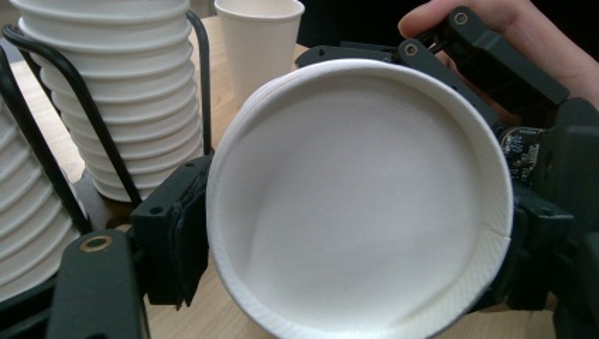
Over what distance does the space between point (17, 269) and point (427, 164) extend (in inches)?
8.28

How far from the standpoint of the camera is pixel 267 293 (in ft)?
0.257

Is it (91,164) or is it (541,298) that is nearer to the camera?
(541,298)

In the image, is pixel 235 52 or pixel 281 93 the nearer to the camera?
pixel 281 93

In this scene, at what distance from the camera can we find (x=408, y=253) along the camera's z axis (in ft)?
0.253

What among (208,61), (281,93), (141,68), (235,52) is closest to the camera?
(281,93)

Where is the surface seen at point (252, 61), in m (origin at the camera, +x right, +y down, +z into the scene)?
(-0.047, -0.109, 0.307)

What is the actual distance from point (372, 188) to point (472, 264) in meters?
0.031

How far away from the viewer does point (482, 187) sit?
0.074m

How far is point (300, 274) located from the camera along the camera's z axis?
0.260 ft

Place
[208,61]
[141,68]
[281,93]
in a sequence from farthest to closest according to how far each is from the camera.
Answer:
1. [208,61]
2. [141,68]
3. [281,93]

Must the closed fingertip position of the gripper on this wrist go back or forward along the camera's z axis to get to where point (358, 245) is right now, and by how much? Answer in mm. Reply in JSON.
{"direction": "back", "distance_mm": 36}

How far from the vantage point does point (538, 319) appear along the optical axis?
0.195 metres

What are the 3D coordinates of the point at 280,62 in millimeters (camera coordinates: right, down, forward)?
(-20, -111, 317)

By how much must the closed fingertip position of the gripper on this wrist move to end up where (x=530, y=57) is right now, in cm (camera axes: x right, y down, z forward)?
(8.4, -5.3, 0.9)

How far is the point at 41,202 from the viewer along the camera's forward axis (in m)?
0.163

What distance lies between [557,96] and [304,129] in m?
0.102

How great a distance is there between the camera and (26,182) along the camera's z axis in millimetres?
153

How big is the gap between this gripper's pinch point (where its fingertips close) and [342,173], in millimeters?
39

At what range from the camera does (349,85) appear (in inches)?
2.67

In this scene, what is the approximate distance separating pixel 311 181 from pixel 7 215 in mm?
164

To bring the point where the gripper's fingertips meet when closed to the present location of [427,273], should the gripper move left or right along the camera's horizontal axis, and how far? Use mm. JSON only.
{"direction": "right", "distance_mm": 23}

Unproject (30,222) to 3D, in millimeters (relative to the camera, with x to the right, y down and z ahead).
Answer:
(-142, 28, 160)

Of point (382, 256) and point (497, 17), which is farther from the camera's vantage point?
point (497, 17)

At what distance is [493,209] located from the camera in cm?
7.3

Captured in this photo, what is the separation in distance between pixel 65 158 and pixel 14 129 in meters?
0.143

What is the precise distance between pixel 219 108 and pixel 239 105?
23 millimetres
